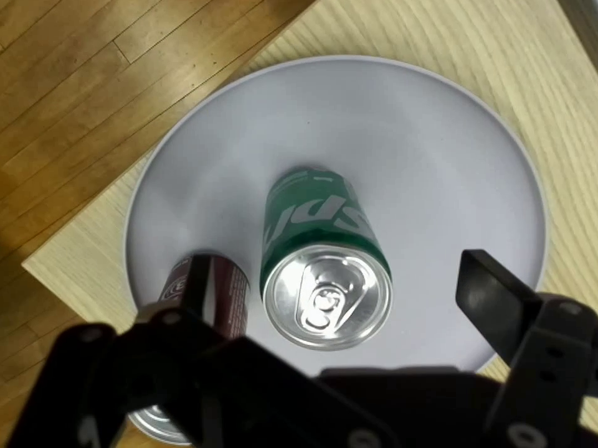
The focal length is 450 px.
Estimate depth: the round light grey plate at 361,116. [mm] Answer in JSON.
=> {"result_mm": 263}
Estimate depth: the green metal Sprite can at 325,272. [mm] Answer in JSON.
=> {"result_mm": 185}
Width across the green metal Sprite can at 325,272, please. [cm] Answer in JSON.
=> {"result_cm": 5.1}
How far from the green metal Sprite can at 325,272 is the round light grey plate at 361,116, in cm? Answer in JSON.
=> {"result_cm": 11.8}
